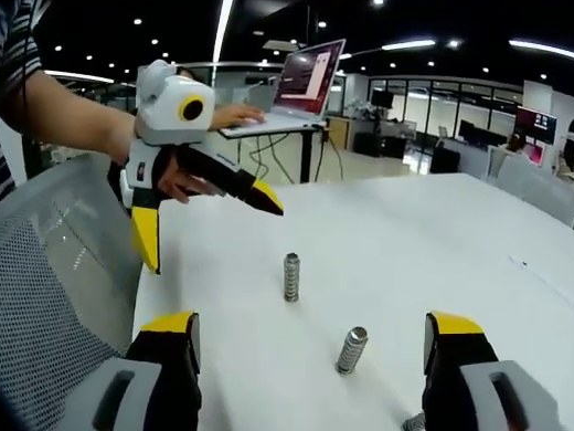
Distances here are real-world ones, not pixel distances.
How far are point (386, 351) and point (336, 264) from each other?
14.3cm

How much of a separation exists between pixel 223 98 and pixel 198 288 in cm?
572.4

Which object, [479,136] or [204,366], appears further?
[479,136]

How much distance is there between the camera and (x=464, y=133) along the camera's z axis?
3578 mm

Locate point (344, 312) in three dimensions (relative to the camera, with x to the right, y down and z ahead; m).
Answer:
(0.060, 0.103, 0.228)

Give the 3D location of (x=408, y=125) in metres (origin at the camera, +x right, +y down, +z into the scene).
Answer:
(2.786, -2.098, 4.600)

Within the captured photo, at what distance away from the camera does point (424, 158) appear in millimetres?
4308

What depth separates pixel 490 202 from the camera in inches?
22.13

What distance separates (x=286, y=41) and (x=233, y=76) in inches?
61.23

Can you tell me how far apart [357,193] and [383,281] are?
1.047ft

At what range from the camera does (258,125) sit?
1.843 feet

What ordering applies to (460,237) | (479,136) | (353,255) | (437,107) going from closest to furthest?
(353,255)
(460,237)
(479,136)
(437,107)

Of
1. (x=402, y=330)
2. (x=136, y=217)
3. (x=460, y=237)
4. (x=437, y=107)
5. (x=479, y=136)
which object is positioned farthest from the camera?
(x=437, y=107)

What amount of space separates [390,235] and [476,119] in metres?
5.537

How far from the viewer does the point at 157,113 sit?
16.2 centimetres

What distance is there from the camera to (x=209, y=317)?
21.7 centimetres

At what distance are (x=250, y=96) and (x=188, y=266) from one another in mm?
5564

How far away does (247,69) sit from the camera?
4913 mm

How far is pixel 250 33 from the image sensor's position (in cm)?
394.6

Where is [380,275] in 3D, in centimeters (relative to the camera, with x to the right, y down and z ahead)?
(12.1, 7.9, 28.1)

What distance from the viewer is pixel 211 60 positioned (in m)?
4.647

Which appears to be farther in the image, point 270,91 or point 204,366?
point 270,91

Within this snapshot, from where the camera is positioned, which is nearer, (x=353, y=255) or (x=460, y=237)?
(x=353, y=255)
